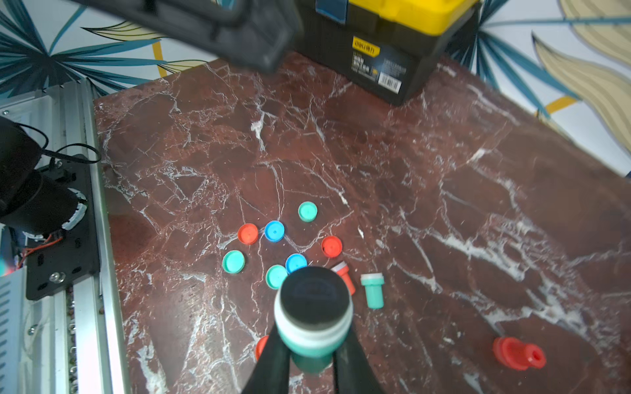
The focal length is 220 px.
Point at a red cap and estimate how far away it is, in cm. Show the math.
Pixel: (518, 355)
Edge pixels: (514, 369), (523, 342)
Span in the image = √((523 - 514)² + (369 - 342)²) = 28 px
Real span ≈ 2.7 cm
Distance from the camera = focal length · real span / span in the image = 220 · 2.7 / 28 = 21.2 cm
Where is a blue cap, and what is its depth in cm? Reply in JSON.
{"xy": [299, 260], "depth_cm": 28.4}
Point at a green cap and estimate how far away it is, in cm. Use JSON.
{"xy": [307, 209], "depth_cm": 31.6}
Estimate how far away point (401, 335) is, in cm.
24.8
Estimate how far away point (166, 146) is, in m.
0.38
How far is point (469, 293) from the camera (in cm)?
26.8
